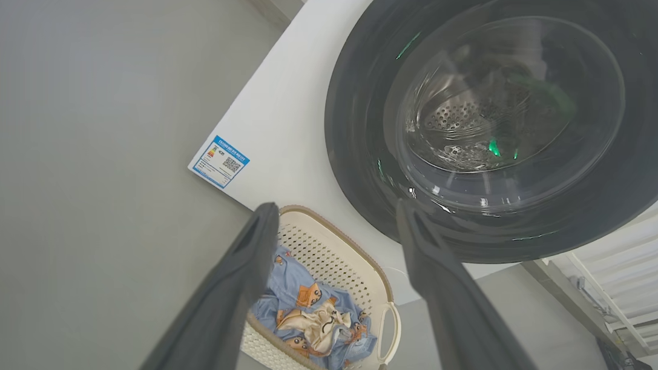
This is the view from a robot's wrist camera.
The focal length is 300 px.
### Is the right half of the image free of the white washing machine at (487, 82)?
no

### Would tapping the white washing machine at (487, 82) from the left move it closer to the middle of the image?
no

